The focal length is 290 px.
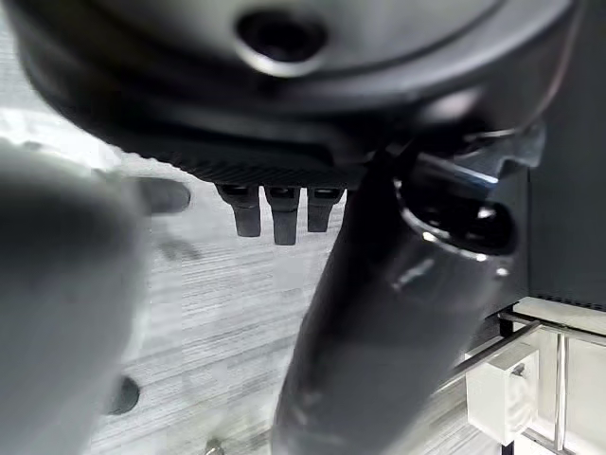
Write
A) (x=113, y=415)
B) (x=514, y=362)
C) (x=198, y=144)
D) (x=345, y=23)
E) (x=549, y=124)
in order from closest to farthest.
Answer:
1. (x=345, y=23)
2. (x=198, y=144)
3. (x=113, y=415)
4. (x=549, y=124)
5. (x=514, y=362)

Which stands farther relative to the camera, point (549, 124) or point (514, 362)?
point (514, 362)

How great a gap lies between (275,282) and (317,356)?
0.604 m

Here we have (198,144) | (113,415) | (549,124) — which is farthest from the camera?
(549,124)

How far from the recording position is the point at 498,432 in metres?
0.959

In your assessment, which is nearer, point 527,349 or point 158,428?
point 158,428

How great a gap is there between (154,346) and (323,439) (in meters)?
0.599

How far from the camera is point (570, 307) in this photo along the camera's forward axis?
0.863 meters

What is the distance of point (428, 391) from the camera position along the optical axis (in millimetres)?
69

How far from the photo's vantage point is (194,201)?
0.567 metres

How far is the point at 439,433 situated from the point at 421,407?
116.3 centimetres

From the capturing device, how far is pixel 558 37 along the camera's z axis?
0.038 m

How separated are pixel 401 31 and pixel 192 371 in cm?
69.5

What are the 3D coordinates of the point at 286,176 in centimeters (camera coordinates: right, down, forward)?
(-0.9, -1.8, 8.4)

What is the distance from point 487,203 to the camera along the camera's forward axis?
62 mm

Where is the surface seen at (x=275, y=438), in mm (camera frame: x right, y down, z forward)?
(-15, 71, 102)

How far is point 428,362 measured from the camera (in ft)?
0.213

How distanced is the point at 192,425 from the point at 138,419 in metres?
0.108

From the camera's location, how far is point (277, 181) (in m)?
0.091

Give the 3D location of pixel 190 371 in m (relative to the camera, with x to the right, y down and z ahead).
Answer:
(-0.263, 0.277, 0.601)

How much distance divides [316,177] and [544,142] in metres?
1.006

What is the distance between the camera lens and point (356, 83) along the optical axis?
5.2cm
